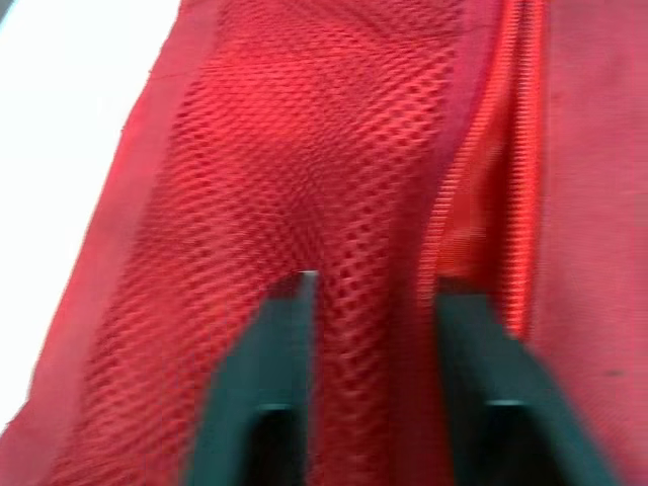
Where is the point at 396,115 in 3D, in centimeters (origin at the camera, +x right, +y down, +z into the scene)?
(1.9, -3.5, 10.8)

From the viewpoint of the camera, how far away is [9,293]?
171mm

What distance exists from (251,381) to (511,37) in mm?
109

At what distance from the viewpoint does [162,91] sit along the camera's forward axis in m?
0.154

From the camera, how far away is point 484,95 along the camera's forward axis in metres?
0.102

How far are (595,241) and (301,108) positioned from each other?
0.091 metres

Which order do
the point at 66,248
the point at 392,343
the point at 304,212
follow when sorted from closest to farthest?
the point at 392,343 → the point at 304,212 → the point at 66,248

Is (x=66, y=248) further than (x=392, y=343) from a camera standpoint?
Yes

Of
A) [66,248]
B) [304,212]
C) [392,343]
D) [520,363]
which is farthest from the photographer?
[66,248]

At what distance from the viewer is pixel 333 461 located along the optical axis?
0.082 metres

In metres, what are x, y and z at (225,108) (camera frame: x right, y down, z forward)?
(-0.035, -0.047, 0.138)

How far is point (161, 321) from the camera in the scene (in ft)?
0.369

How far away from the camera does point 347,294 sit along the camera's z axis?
93 millimetres

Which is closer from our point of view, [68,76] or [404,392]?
[404,392]

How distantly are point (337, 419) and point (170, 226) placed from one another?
78 millimetres

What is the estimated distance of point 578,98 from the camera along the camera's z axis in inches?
4.08

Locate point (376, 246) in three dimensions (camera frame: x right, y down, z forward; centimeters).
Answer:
(1.2, 0.1, 9.6)

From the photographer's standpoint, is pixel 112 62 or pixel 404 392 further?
pixel 112 62

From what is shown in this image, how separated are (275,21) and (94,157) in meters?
0.104

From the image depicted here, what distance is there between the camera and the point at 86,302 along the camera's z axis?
0.126 metres

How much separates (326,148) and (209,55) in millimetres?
72

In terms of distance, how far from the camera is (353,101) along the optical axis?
0.119 m
